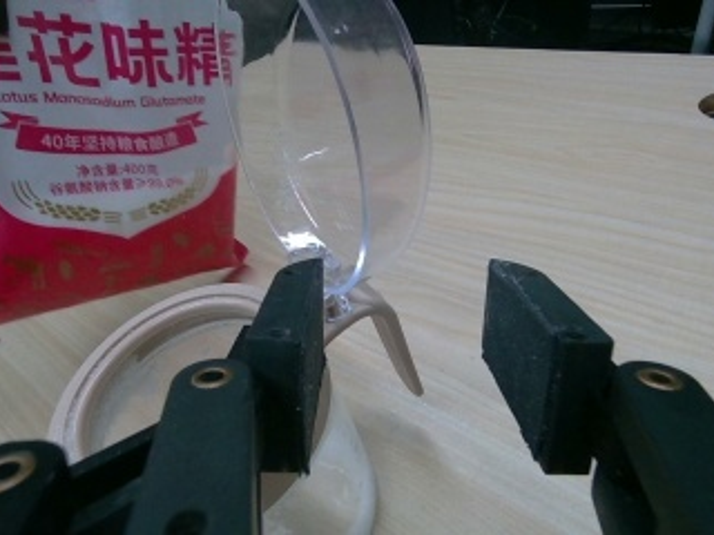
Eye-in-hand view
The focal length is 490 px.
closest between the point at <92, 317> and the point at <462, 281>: point at <462, 281>
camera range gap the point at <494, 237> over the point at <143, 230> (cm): 4.9
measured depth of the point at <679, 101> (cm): 35.4
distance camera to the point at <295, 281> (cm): 8.8
